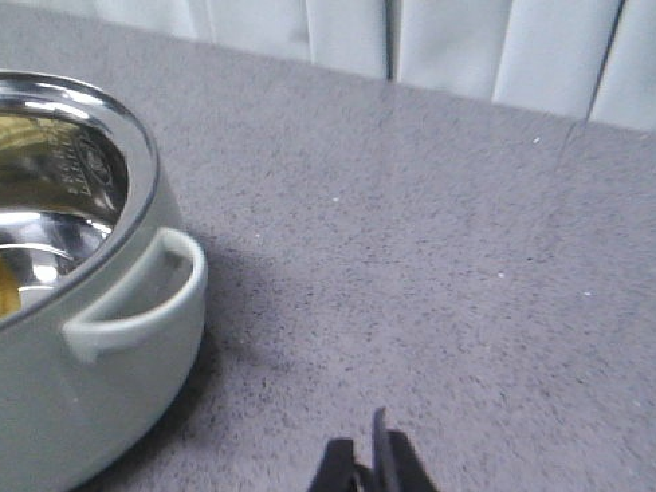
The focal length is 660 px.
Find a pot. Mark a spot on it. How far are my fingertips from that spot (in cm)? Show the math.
Where the fingertips would meet: at (373, 487), depth ≈ 11.7 cm
Pot: at (43, 394), depth ≈ 28.4 cm
Ahead = object depth - fingertip depth = 28.4 - 11.7 = 16.7 cm
Right of the fingertips ≈ -13.6 cm
Down from the fingertips ≈ 0.6 cm
Total distance = √(ahead² + right² + down²) = √(16.7² + (-13.6)² + 0.6²) = 21.5 cm
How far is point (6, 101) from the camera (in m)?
0.390
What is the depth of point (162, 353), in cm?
33.3
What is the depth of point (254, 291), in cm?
46.6
